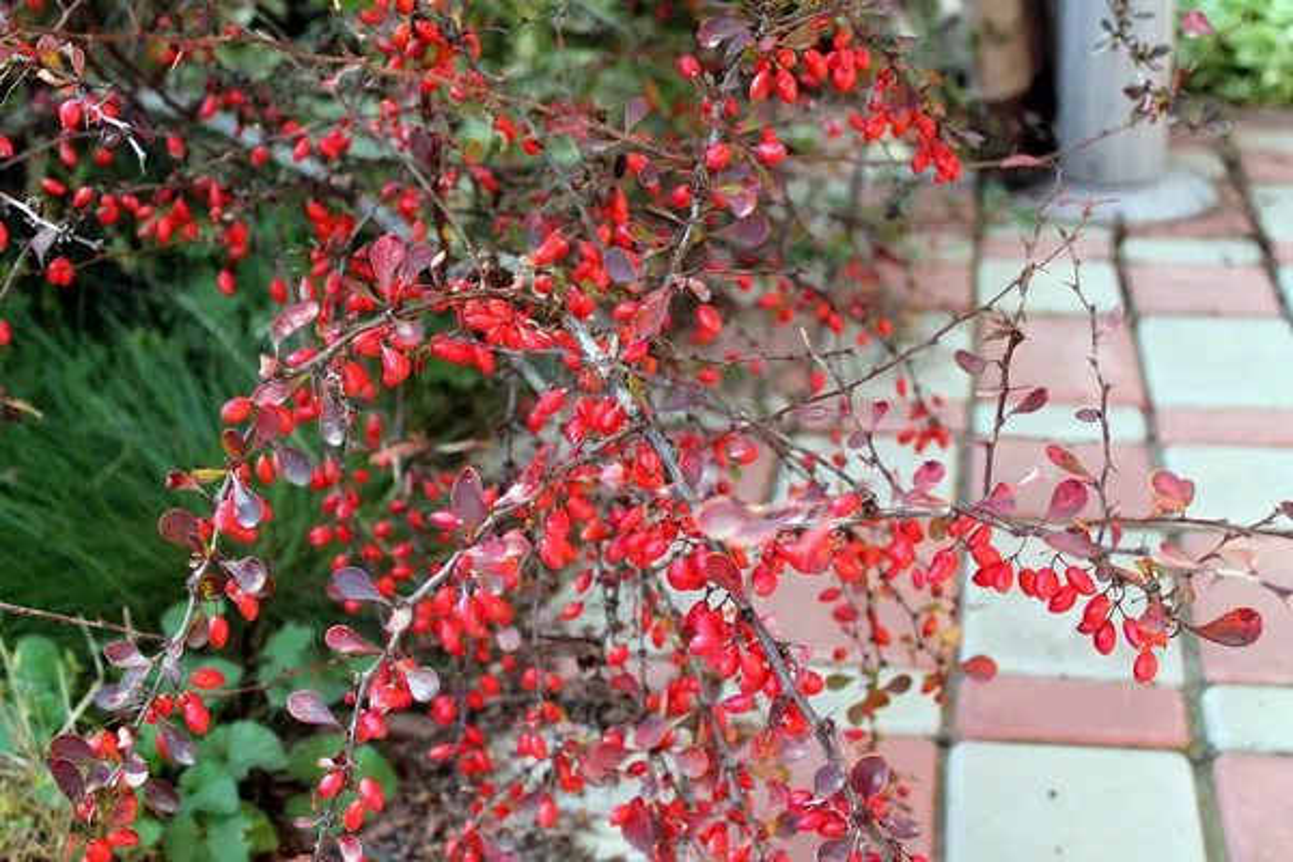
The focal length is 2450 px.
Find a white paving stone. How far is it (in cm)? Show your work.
Location: (1048, 632)
Edge pixels: (962, 610), (1184, 666)
Size in pixels = √((1184 − 962)² + (666 − 610)²) = 229 px
Real size ≈ 19.0 cm
Distance = focal length × real size / size in pixels = 2450 × 19.0 / 229 = 203.3 cm
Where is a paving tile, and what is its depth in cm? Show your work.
Location: (1072, 712)
Edge pixels: (957, 707), (1186, 718)
Size in pixels = √((1186 − 957)² + (718 − 707)²) = 229 px
Real size ≈ 18.1 cm
Distance = focal length × real size / size in pixels = 2450 × 18.1 / 229 = 193.6 cm
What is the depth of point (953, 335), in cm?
264.3
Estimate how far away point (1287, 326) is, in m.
2.585
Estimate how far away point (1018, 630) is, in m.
2.052
